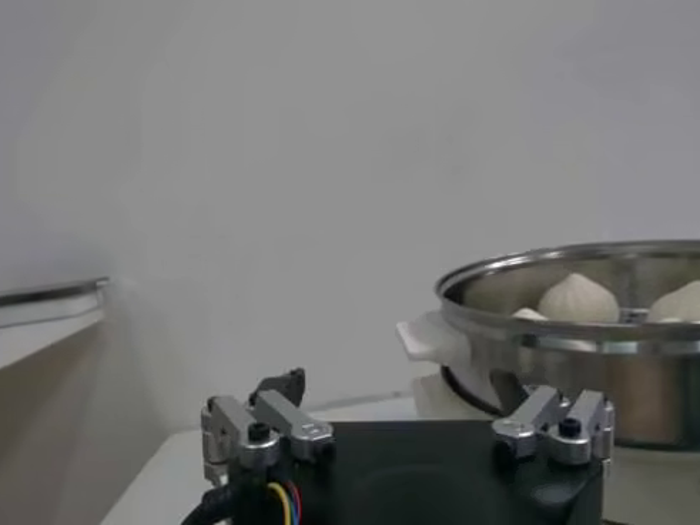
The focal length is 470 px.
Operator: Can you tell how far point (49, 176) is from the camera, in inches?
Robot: Around 27.2 inches.
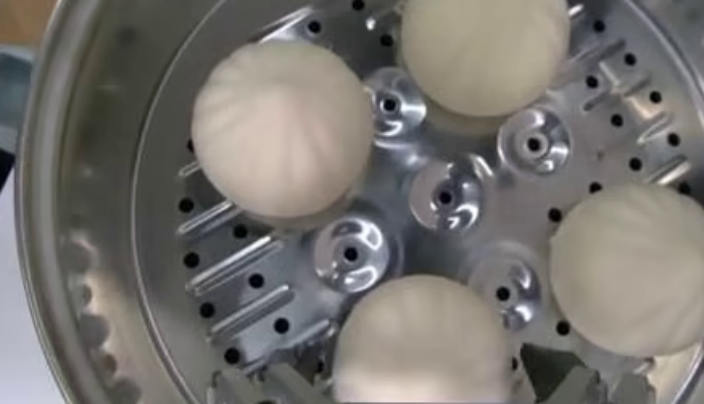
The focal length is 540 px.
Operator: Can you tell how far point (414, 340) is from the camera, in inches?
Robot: Around 9.0 inches.
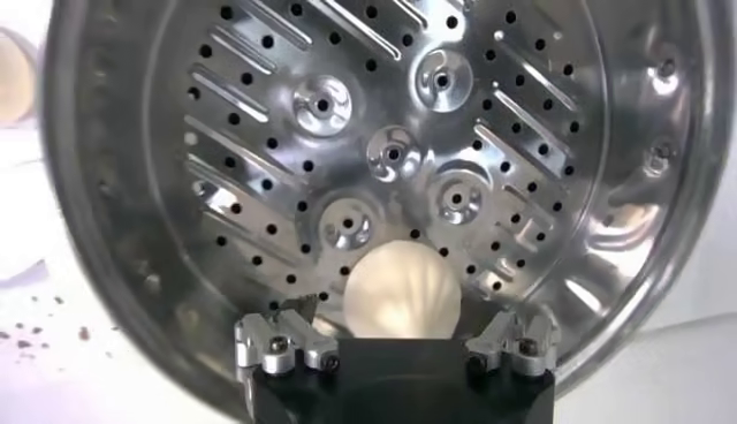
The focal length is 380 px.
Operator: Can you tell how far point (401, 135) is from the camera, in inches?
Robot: Around 9.1 inches.
